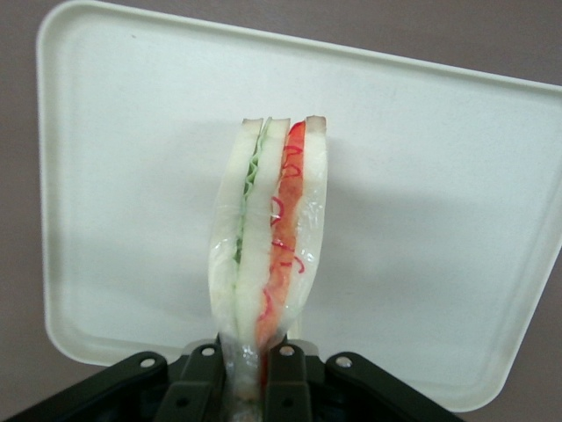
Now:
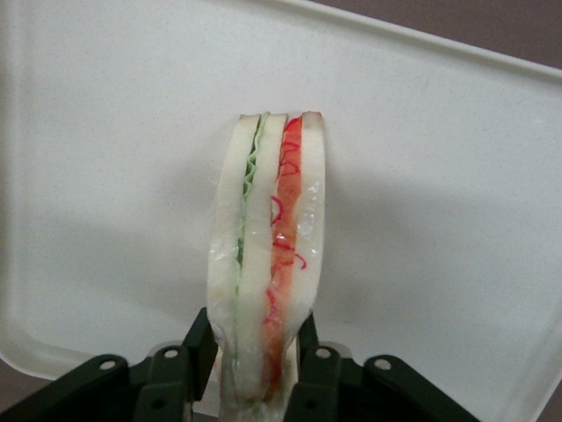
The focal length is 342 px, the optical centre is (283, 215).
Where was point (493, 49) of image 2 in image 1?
[444, 60]
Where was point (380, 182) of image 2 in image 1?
[366, 173]
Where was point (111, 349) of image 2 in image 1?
[151, 336]
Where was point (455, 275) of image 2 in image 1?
[435, 245]
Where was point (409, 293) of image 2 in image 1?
[399, 263]
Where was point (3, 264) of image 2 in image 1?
[58, 269]
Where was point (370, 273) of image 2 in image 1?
[365, 250]
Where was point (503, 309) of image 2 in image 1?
[479, 269]
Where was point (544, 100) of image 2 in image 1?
[489, 96]
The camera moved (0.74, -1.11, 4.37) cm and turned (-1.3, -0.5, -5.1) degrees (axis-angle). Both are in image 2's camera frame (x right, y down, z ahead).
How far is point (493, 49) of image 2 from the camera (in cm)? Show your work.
In image 1: (444, 60)
Lens distortion: small
With the camera's turn undone = (444, 60) rotated by (1.3, 0.5, 5.1) degrees = (463, 65)
Disparity in x = 463 - 493 = -30 px
Pixels from centre = 463 - 283 = 180 px
Depth = (focal length * move right - pixels from centre * move ahead) / disparity = (342 * 0.74 - 180 * 4.37) / (-30) = (253.08 - 786.6) / (-30) = -533.52 / (-30) = 17.8 cm
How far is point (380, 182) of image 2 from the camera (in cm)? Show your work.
In image 1: (366, 173)
Lens distortion: small
With the camera's turn undone = (366, 173) rotated by (1.3, 0.5, 5.1) degrees = (373, 173)
Disparity in y = 173 - 182 = -9 px, too small to triangulate
Depth ~ 20.0 cm
